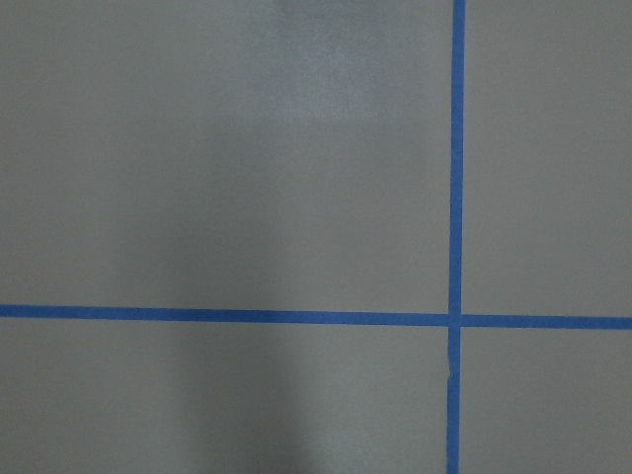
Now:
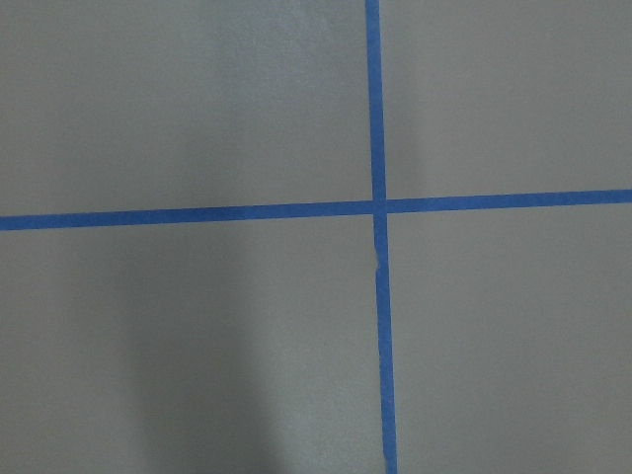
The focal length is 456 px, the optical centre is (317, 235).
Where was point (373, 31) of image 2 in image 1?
[456, 160]
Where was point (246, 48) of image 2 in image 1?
[342, 170]
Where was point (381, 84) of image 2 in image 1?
[461, 208]
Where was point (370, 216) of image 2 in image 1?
[444, 328]
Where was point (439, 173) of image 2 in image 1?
[510, 291]
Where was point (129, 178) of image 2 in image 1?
[232, 279]
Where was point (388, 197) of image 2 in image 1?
[464, 312]
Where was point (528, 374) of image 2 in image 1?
out of view
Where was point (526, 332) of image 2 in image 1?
[584, 444]
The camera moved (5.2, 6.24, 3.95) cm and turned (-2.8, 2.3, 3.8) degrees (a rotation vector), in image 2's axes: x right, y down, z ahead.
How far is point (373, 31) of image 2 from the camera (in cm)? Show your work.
Match in image 1: (456, 160)
Lens distortion: small
Corrected for the turn = (456, 160) rotated by (2.8, -2.3, -3.8) degrees = (432, 129)
Disparity in y = 129 - 31 = 98 px
Pixels from centre = 129 - 235 = -106 px
Depth = (focal length * move down - pixels from centre * move ahead) / disparity = (456 * 6.24 - (-106) * 3.95) / 98 = (2845.44 - (-418.7)) / 98 = 3264.14 / 98 = 33.3 cm
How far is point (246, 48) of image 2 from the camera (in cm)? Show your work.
Match in image 1: (342, 170)
Lens distortion: small
Corrected for the turn = (342, 170) rotated by (2.8, -2.3, -3.8) degrees = (319, 146)
Disparity in y = 146 - 48 = 98 px
Pixels from centre = 146 - 235 = -89 px
Depth = (focal length * move down - pixels from centre * move ahead) / disparity = (456 * 6.24 - (-89) * 3.95) / 98 = (2845.44 - (-351.55)) / 98 = 3196.99 / 98 = 32.6 cm
